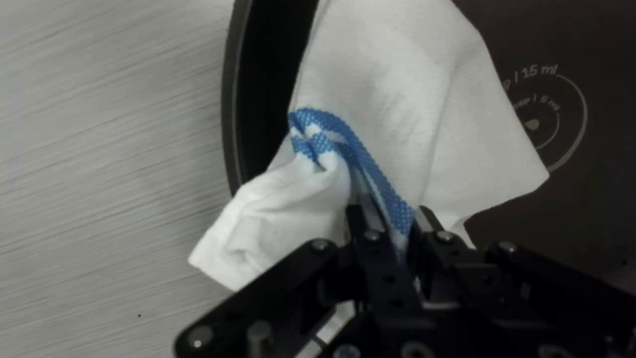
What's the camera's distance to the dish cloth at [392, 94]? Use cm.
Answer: 15.1 centimeters
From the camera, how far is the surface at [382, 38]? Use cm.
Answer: 14.9 centimeters
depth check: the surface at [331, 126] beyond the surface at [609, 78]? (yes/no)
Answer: no
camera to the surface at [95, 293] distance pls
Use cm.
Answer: 24.5 centimeters
